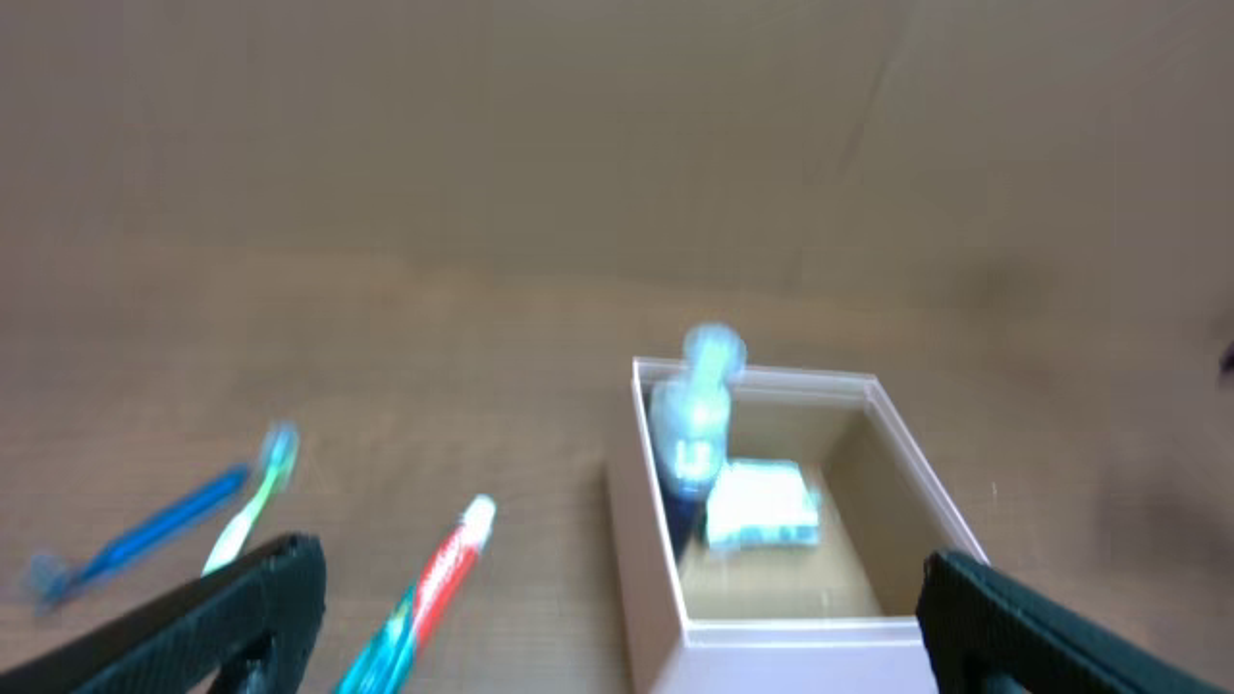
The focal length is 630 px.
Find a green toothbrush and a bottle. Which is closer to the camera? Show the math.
Green toothbrush: at (280, 444), depth ≈ 44.1 cm
Bottle: at (691, 401), depth ≈ 36.0 cm
Comparison: 36.0 < 44.1
Closer to the camera: bottle
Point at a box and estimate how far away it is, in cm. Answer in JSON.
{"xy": [795, 610], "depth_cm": 41.7}
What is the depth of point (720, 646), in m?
0.294
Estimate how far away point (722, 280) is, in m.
0.711
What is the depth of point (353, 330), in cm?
54.7
